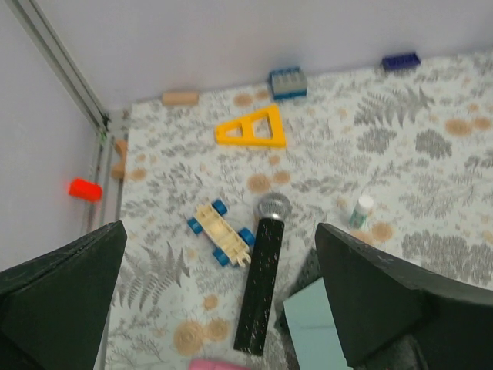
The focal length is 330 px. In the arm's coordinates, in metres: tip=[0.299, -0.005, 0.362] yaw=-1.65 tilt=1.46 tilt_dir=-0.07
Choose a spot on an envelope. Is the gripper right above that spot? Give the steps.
Envelope: pixel (310, 319)
Going straight down, the gripper lands at: (256, 342)
Offset right in the picture ≈ 0.067 m
Offset up in the picture ≈ 0.022 m
Picture right, in the arm's axes = (cos(yaw), sin(yaw)) = (cos(-1.65), sin(-1.65)) = (-0.079, -0.997)
Picture up, in the arm's axes = (-sin(yaw), cos(yaw)) = (0.997, -0.079)
Move = offset right * picture right + offset up * picture up = 0.067 * (-0.079, -0.997) + 0.022 * (0.997, -0.079) = (0.017, -0.069) m
Target = tip + move = (0.299, -0.005) + (0.017, -0.069) = (0.316, -0.074) m
Length of the move = sqrt(0.017^2 + (-0.069)^2) = 0.071 m
Lined up (within 0.02 m)? 0.071 >= 0.02, so no
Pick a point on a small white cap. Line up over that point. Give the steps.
Small white cap: pixel (363, 204)
Going straight down, the gripper lands at: (256, 342)
Offset right in the picture ≈ 0.152 m
Offset up in the picture ≈ 0.154 m
Picture right, in the arm's axes = (cos(yaw), sin(yaw)) = (cos(-1.65), sin(-1.65)) = (-0.079, -0.997)
Picture up, in the arm's axes = (-sin(yaw), cos(yaw)) = (0.997, -0.079)
Move = offset right * picture right + offset up * picture up = 0.152 * (-0.079, -0.997) + 0.154 * (0.997, -0.079) = (0.142, -0.164) m
Target = tip + move = (0.299, -0.005) + (0.142, -0.164) = (0.441, -0.169) m
Length of the move = sqrt(0.142^2 + (-0.164)^2) = 0.217 m
Already lined up (within 0.02 m)? 0.217 >= 0.02, so no
